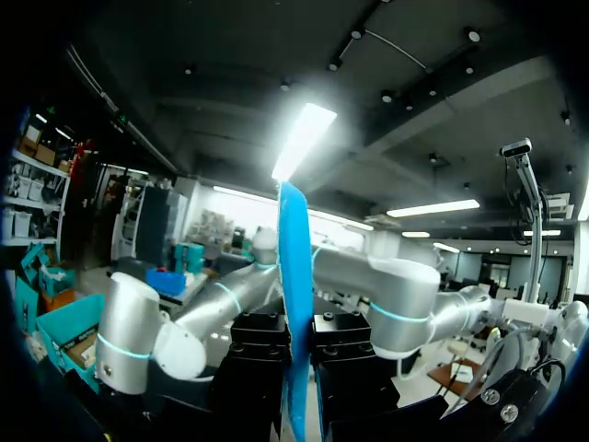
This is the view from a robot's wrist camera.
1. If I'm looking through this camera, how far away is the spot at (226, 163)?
19.5ft
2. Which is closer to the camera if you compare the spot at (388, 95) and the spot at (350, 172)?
the spot at (388, 95)
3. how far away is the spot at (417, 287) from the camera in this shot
0.9ft
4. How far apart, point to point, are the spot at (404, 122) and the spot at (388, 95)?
1.4ft
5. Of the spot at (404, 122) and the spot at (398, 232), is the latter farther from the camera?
yep
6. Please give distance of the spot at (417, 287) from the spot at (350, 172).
15.4ft
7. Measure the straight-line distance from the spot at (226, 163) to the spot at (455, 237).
30.7ft
